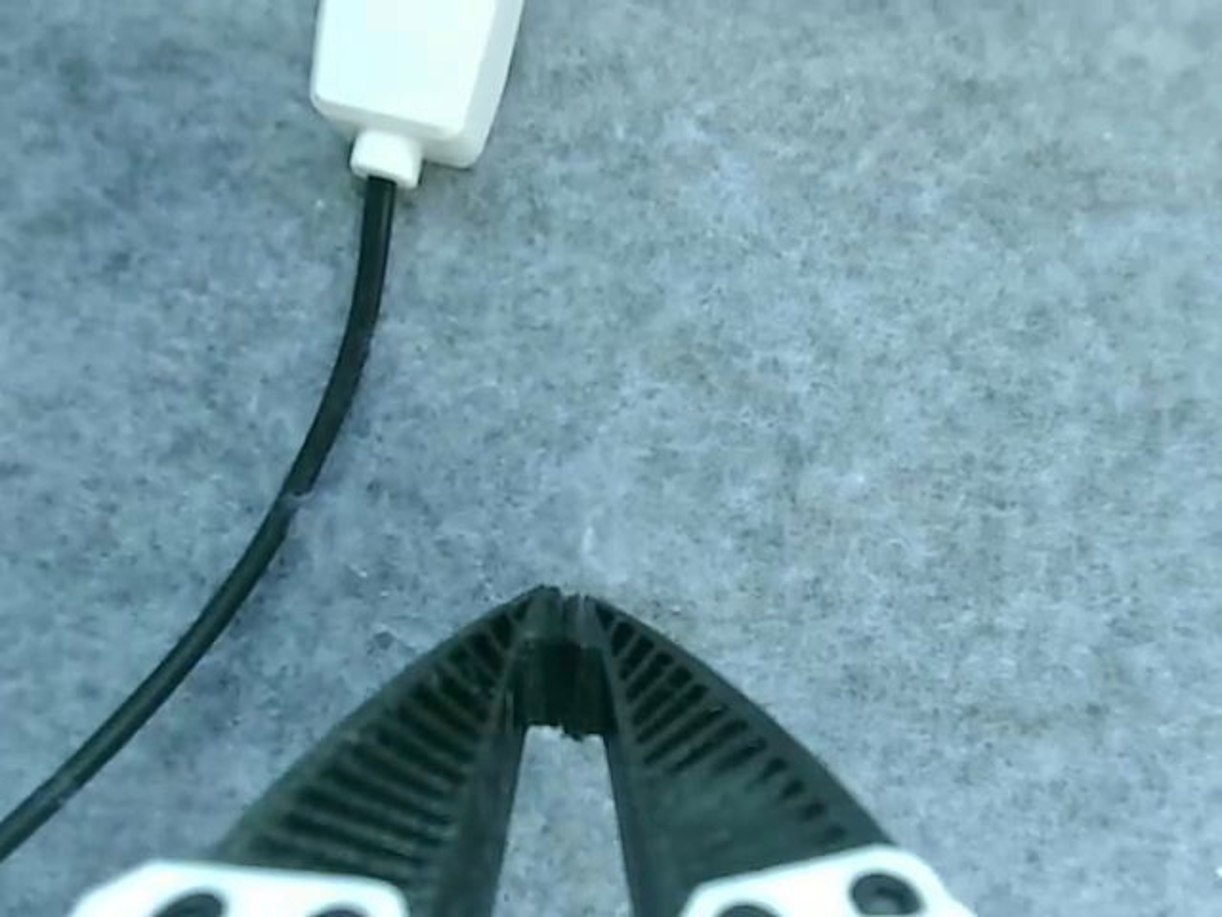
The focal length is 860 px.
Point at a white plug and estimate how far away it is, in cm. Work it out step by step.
Location: (409, 71)
Endpoints: (312, 93), (501, 93)
Size in the image = 501 - 312 = 189 px
True size: about 3.2 cm
Distance from the camera = focal length * true size / size in the image = 860 * 3.2 / 189 = 14.6 cm
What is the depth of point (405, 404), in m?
0.15
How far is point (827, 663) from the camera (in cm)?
15.0
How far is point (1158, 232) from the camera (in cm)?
16.2
